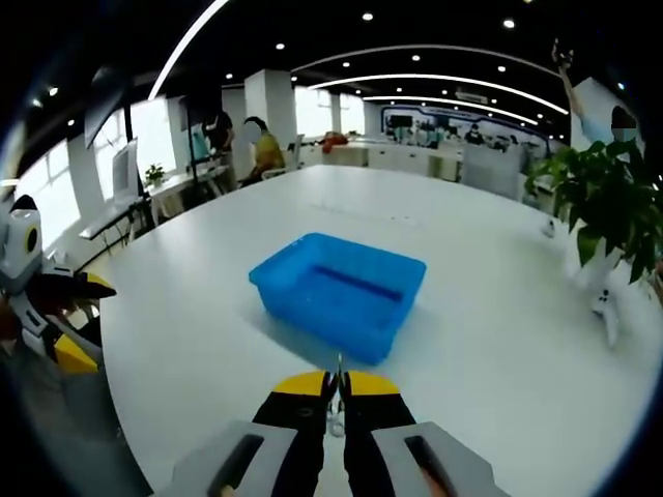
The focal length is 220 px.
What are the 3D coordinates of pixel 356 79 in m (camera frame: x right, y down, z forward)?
(0.472, -3.856, 3.350)

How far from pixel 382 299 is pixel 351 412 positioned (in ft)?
0.67

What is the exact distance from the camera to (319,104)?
4.20 m

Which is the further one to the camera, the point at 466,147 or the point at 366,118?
the point at 366,118

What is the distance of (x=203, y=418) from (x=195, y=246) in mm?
382

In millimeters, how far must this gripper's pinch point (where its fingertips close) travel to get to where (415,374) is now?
99

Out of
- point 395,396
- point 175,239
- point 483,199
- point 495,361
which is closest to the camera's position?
point 395,396

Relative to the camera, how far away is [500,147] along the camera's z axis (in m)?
3.25

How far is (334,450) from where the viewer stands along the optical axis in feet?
0.41

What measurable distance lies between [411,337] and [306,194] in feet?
1.83

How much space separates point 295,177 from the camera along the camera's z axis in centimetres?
89.0

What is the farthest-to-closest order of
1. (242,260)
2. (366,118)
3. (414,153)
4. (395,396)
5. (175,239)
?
1. (366,118)
2. (414,153)
3. (175,239)
4. (242,260)
5. (395,396)

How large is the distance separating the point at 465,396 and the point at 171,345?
32.8 cm

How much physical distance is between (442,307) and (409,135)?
508.3cm

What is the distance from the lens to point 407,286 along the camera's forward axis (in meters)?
0.25

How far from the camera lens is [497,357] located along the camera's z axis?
17.3cm

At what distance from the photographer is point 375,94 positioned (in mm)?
4349

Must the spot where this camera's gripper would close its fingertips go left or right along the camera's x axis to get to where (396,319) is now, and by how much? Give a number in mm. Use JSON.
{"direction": "right", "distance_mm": 46}

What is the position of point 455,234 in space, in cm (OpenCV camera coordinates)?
(25.0, -6.0, 40.1)

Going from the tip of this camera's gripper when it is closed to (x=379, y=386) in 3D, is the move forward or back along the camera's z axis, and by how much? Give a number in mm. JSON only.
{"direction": "back", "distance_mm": 43}

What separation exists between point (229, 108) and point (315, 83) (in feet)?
6.61

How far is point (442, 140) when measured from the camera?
389.5 centimetres

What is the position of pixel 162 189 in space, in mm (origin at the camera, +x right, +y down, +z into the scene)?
(-1637, -703, 1521)

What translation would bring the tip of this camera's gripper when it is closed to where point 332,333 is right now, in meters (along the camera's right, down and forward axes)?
(-0.006, 0.005, 0.076)

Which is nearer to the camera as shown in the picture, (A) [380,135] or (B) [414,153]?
(B) [414,153]

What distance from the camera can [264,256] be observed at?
363mm
